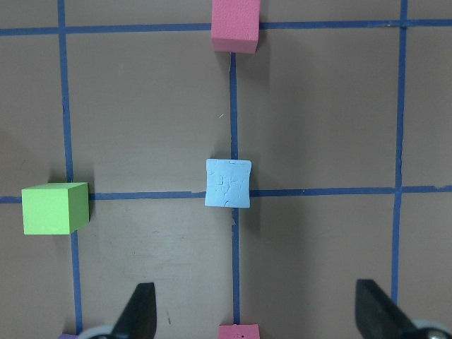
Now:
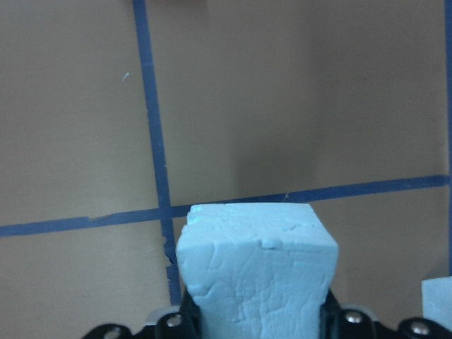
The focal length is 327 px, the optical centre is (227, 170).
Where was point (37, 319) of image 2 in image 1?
[154, 248]
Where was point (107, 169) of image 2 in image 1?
[205, 166]
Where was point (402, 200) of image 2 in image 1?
[368, 199]
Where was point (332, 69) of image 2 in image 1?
[335, 123]
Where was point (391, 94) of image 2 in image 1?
[366, 140]
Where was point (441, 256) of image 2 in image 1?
[387, 233]
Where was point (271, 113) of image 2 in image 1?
[299, 144]
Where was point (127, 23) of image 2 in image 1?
[226, 88]
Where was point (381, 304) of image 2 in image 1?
[352, 258]
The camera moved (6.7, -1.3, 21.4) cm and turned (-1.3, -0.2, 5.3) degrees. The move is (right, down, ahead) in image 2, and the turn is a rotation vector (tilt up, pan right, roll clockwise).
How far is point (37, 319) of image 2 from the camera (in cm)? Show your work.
Match in image 1: (154, 248)
Lens distortion: small
Corrected for the turn = (154, 248) rotated by (1.3, 0.2, -5.3) degrees = (163, 246)
Parallax in x = 163 − 37 = 126 px
Pixels from centre = 163 − 227 = -64 px
Depth = (focal length × move right − pixels from centre × move ahead) / parallax = (327 × 6.7 − (-64) × 21.4) / 126 = (2190.9 − (-1369.6)) / 126 = 3560.5 / 126 = 28.3 cm
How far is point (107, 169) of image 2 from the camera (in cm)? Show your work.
Match in image 1: (205, 166)
Lens distortion: small
Corrected for the turn = (205, 166) rotated by (1.3, 0.2, -5.3) degrees = (206, 161)
Parallax in x = 206 − 107 = 99 px
Pixels from centre = 206 − 227 = -21 px
Depth = (focal length × move right − pixels from centre × move ahead) / parallax = (327 × 6.7 − (-21) × 21.4) / 99 = (2190.9 − (-449.4)) / 99 = 2640.3 / 99 = 26.7 cm
